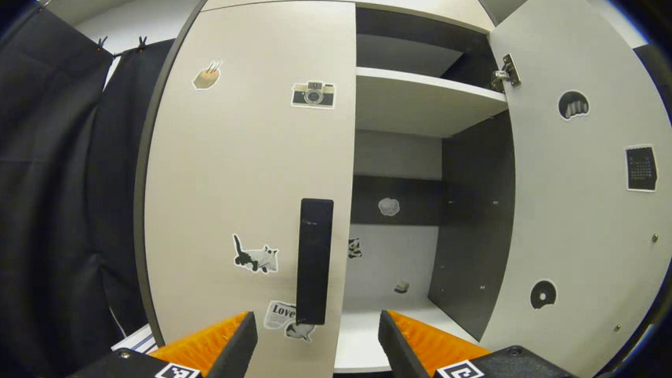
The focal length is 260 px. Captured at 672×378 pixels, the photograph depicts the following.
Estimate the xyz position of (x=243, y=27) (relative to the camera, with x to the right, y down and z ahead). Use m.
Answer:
(-0.127, -0.267, 0.272)

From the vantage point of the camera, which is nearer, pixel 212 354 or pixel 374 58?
pixel 212 354

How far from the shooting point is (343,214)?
26.5cm

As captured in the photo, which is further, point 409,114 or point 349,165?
point 409,114

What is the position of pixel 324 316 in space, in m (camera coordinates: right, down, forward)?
(-0.010, 0.147, 0.224)

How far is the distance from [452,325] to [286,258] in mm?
399

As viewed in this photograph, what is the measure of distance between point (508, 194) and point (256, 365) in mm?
473

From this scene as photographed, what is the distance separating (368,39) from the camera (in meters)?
0.372

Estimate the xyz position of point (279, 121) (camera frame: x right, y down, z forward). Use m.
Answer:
(-0.062, -0.086, 0.267)

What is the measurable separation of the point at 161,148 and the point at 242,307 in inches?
9.64

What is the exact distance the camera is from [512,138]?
0.317 metres

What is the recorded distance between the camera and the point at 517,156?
301mm

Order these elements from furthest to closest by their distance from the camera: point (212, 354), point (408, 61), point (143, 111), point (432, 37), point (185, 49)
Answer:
point (143, 111) → point (408, 61) → point (432, 37) → point (185, 49) → point (212, 354)

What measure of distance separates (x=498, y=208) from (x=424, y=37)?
0.361 metres

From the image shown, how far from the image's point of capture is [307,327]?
259 millimetres

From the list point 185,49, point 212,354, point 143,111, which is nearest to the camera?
point 212,354

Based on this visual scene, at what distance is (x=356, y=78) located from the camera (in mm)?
302

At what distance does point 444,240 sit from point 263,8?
2.069 feet

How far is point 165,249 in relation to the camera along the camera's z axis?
0.250m

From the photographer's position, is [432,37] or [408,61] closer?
[432,37]

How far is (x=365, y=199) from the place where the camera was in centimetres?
57.6

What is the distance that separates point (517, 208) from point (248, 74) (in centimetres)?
42.4

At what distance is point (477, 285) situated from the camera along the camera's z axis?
14.68 inches
